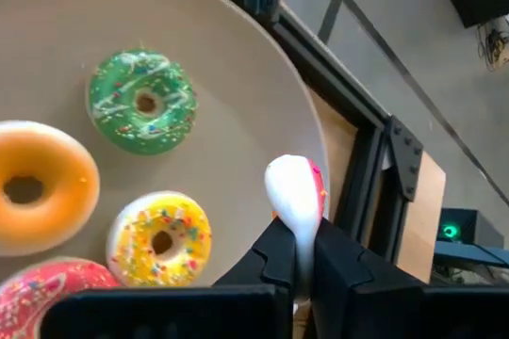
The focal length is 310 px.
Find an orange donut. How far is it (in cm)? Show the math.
Pixel: (24, 186)
Edges: (32, 121), (32, 252)
Size in the image = 252 - 121 = 131 px
Physical size: about 5.1 cm
Depth = focal length * physical size / size in the image = 310 * 5.1 / 131 = 12.1 cm
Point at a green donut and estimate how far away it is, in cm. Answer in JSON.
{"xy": [143, 101], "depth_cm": 15.4}
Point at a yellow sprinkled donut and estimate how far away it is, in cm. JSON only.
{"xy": [160, 239], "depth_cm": 15.5}
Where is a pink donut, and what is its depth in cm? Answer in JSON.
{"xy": [47, 287], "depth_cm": 11.4}
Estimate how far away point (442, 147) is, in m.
2.530
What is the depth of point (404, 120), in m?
2.159
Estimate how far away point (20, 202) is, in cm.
12.0
